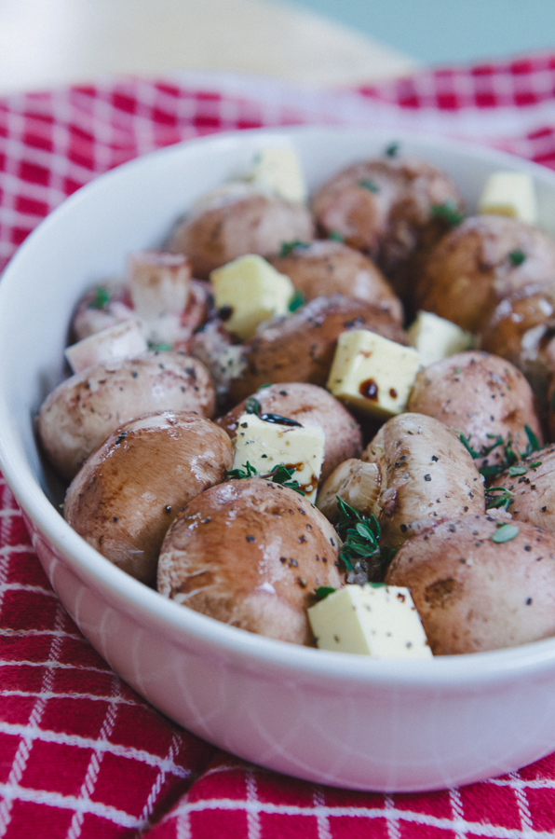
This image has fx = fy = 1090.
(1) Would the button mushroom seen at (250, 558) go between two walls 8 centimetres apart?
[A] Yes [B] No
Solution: [A]
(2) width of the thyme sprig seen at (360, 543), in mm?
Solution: 11 millimetres
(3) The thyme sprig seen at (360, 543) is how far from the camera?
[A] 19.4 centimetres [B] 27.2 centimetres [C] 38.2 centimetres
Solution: [B]
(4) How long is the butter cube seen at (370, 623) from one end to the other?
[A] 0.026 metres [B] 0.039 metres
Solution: [A]
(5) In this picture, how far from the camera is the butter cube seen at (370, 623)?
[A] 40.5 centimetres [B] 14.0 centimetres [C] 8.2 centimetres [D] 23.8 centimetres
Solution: [D]
